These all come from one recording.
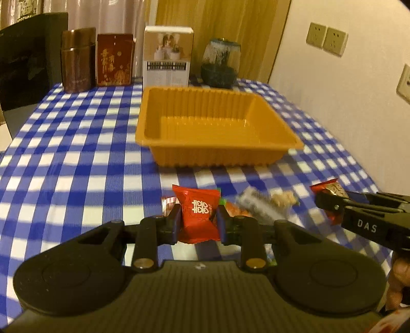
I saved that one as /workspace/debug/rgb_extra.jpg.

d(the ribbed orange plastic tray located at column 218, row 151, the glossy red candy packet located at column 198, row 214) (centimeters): 15.1
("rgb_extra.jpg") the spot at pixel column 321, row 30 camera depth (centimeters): 43.1
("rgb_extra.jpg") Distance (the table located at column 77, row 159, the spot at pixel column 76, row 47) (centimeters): 34.7
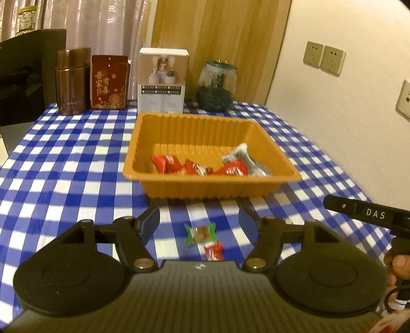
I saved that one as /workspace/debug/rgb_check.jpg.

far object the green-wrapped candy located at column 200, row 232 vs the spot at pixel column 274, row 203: spot at pixel column 274, row 203
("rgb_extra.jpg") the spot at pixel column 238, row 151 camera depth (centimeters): 28.5
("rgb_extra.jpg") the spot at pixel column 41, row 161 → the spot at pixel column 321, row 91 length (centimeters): 76.8
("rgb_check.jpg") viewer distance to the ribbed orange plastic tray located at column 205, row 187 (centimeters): 27.1
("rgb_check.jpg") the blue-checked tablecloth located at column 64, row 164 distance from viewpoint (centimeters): 29.6
